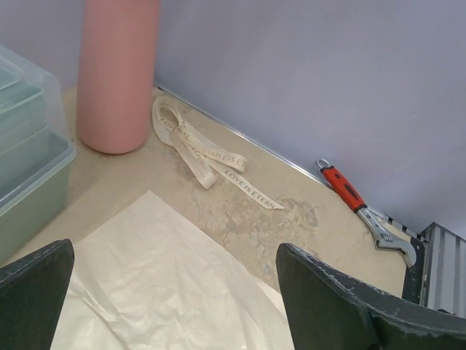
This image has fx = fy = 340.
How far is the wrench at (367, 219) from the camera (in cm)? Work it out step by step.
Physical size ≈ 23.3 cm
Opposite edges: (320, 171), (412, 265)
Size in pixels = sqrt((412 - 320)^2 + (265 - 171)^2) = 132 px
Distance = focal length * physical size / size in pixels = 340 * 23.3 / 132 = 60.0 cm
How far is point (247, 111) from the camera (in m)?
0.739
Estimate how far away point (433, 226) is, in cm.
66.1
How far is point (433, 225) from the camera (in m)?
0.663
